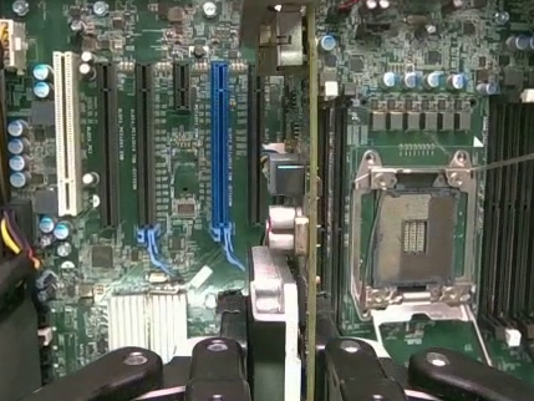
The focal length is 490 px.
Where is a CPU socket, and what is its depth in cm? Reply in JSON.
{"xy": [415, 229], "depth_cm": 29.2}
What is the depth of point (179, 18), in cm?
26.6
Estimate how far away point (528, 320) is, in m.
0.296
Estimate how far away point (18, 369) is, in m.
0.230
